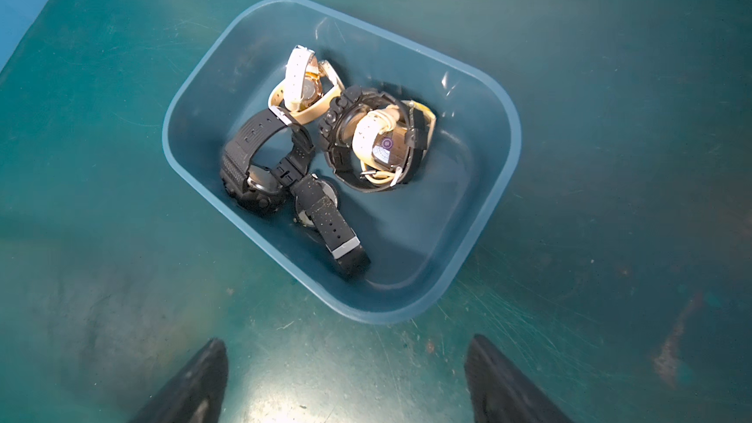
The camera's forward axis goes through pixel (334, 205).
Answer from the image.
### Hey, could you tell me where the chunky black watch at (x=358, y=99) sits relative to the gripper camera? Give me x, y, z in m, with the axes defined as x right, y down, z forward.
(0.016, -0.068, 0.219)

